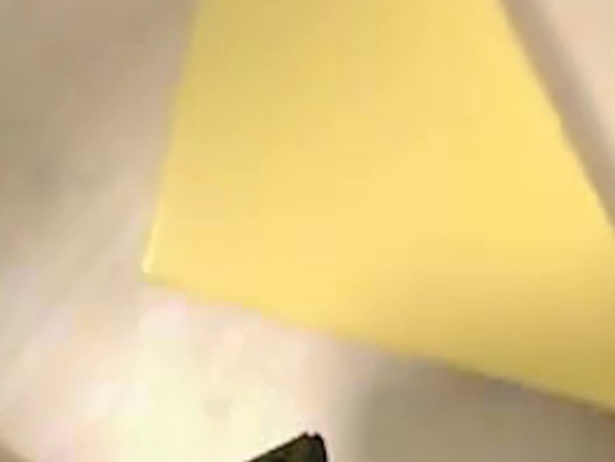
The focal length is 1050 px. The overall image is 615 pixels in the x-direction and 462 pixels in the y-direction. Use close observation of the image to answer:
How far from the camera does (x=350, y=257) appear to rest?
13.2 centimetres

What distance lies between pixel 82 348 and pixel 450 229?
0.053 metres

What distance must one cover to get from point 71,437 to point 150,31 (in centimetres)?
5.6

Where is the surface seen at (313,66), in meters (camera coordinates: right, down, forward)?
(0.001, -0.020, 0.129)

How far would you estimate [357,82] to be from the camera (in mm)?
129

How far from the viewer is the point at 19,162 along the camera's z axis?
0.461ft

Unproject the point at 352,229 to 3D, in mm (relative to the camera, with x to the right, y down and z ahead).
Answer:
(6, 0, 132)

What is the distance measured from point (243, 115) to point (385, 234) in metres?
0.023

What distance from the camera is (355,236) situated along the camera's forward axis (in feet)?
0.432

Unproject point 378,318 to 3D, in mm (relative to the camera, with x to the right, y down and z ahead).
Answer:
(9, 11, 133)

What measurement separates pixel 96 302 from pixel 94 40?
3.4cm

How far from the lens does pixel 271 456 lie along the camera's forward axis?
0.387 feet

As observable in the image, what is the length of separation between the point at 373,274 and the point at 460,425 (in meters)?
0.025

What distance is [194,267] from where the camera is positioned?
0.135 m

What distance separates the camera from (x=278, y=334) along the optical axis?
14.0 cm

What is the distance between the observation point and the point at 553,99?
0.129 meters

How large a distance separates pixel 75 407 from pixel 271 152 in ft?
0.151

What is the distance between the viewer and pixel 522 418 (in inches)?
5.40
